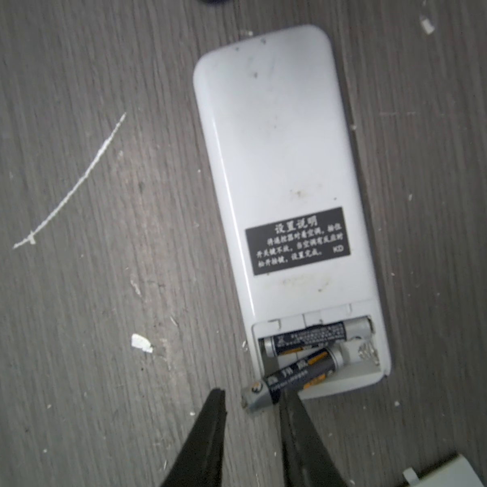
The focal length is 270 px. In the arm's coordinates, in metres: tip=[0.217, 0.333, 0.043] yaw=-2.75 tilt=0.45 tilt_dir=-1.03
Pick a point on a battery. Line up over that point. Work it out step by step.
Battery: pixel (316, 337)
Where the gripper would land: (254, 386)
Offset right in the image ≈ 0.023 m
Offset up in the image ≈ 0.017 m
Image right, in the arm's axes = (cos(yaw), sin(yaw)) = (cos(-2.75), sin(-2.75)) = (-0.924, -0.382)
Image up, in the arm's axes = (-sin(yaw), cos(yaw)) = (0.382, -0.924)
Move = offset right × image right + offset up × image up = 0.023 × (-0.924, -0.382) + 0.017 × (0.382, -0.924) = (-0.015, -0.024) m
Goal = tip + move = (0.217, 0.333) + (-0.015, -0.024) = (0.202, 0.309) m
Length of the move = √((-0.015)² + (-0.024)²) = 0.028 m
Lined up to begin with (within 0.02 m)? 0.028 ≥ 0.02, so no
